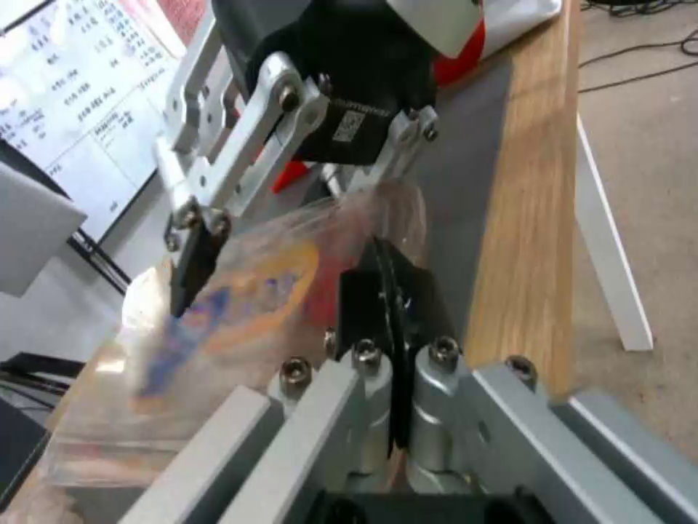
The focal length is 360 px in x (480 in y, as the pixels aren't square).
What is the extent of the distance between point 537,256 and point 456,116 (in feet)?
0.37

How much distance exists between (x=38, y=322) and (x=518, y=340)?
290.1cm

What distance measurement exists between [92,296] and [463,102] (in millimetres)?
2858

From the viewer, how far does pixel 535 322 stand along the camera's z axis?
112mm

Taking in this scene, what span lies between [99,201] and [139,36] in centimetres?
94.4

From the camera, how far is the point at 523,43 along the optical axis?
220mm

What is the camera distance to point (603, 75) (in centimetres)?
124.9

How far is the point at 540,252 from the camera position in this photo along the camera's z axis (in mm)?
125

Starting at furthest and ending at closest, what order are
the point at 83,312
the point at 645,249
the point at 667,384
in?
the point at 83,312 → the point at 645,249 → the point at 667,384

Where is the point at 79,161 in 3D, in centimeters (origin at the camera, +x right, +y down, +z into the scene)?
(-174.5, -50.0, 226.6)

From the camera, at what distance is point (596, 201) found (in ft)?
1.84

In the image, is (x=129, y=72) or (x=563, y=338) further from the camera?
(x=129, y=72)

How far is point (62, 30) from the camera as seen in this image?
2.17 metres

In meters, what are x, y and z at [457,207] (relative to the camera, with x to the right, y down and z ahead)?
(0.052, -0.020, 0.166)

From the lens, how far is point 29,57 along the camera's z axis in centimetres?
204.4

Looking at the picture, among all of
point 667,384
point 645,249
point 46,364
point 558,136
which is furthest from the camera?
point 46,364

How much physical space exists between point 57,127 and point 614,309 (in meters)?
2.80

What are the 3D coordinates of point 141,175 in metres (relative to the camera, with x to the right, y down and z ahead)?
(-1.486, -0.483, 2.518)

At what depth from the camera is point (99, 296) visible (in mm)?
2434

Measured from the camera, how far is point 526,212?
0.456 ft

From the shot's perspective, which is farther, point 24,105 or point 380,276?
point 24,105

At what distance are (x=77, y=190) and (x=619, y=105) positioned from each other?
111.48 inches

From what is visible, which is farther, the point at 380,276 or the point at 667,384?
the point at 667,384
